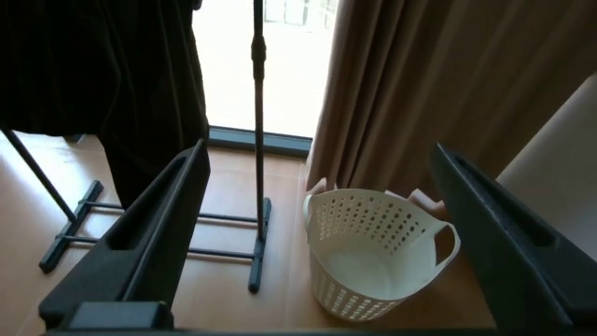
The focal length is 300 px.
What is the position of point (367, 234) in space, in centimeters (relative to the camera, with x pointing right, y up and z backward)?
(27.2, -25.9, -118.4)

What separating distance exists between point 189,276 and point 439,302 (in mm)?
931

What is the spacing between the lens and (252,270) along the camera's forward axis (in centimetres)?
110.6

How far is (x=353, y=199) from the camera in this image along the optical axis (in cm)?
107.7

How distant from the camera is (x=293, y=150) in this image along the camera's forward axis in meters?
1.549

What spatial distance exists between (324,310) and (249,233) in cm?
41.3

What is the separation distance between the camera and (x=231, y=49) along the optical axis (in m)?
1.402

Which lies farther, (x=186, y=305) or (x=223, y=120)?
(x=223, y=120)

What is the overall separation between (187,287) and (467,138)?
1178 millimetres

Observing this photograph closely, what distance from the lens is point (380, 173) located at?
1.277 m

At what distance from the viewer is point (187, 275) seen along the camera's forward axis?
109.1cm

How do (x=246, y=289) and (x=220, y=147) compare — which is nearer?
(x=246, y=289)

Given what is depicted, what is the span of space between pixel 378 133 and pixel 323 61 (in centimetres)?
41.7

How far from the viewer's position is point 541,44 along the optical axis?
0.865 m

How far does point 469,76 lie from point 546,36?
0.208 metres

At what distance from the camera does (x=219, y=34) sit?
1343mm

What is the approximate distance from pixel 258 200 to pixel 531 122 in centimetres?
98.1

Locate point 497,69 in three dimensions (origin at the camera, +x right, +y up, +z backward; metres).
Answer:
(0.624, 0.314, -0.935)

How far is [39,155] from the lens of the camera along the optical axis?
1.417m

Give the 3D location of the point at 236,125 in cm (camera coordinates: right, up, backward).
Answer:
(-33.6, 23.4, -161.0)
